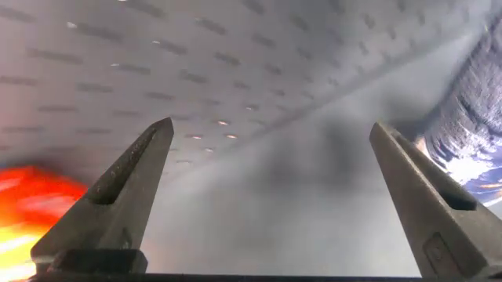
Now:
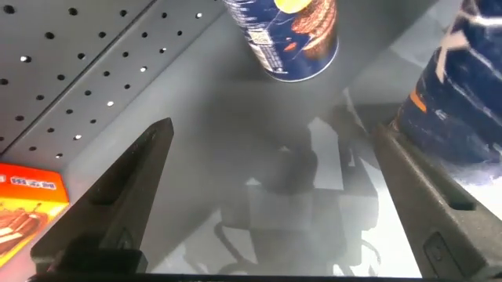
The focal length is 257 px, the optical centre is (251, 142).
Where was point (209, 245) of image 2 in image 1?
out of view
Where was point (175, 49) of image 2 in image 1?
[295, 109]
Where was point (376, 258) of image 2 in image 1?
out of view
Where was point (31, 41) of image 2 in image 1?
[175, 79]
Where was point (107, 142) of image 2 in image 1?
[191, 187]
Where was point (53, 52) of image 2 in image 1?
[188, 92]
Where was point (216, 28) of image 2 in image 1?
[346, 99]
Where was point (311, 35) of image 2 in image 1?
out of view
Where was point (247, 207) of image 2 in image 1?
out of view
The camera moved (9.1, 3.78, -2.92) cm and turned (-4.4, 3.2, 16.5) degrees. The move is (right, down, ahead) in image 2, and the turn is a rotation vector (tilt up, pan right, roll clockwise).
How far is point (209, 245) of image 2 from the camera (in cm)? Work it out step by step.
In image 1: out of view, so can't triangulate
Depth ≈ 19.7 cm
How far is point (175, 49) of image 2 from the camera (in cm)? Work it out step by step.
In image 1: (295, 109)
Lens distortion: small
Without the rotation = (295, 109) rotated by (4.4, -3.2, -16.5) degrees = (267, 80)
Shift in x = 267 − 175 = 92 px
Pixels from centre = 267 − 251 = 16 px
Depth = (focal length × move right − pixels from centre × move ahead) / shift = (257 × 9.1 − 16 × (-2.92)) / 92 = (2338.7 − (-46.72)) / 92 = 2385.42 / 92 = 25.9 cm
